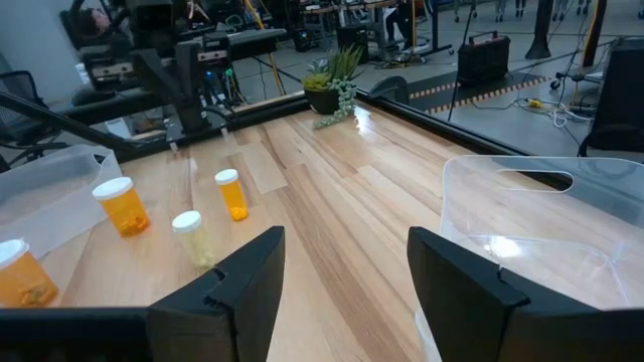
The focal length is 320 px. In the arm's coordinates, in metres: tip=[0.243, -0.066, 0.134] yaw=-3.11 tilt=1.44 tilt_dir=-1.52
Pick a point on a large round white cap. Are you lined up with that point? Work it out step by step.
Large round white cap: pixel (226, 176)
Spot straight below the gripper: below the picture
Offset right in the picture ≈ -0.134 m
Offset up in the picture ≈ 0.249 m
Picture right, in the arm's axes = (cos(yaw), sin(yaw)) = (cos(-3.11), sin(-3.11)) = (-1.000, -0.032)
Picture up, in the arm's axes = (-sin(yaw), cos(yaw)) = (0.032, -1.000)
Move = offset right × picture right + offset up × picture up = -0.134 × (-1.000, -0.032) + 0.249 × (0.032, -1.000) = (0.142, -0.245) m
Goal = tip + move = (0.243, -0.066) + (0.142, -0.245) = (0.385, -0.311) m
Distance to move = √(0.142² + (-0.245)²) = 0.283 m
Lined up (within 0.02 m)? 0.283 ≥ 0.02, so no
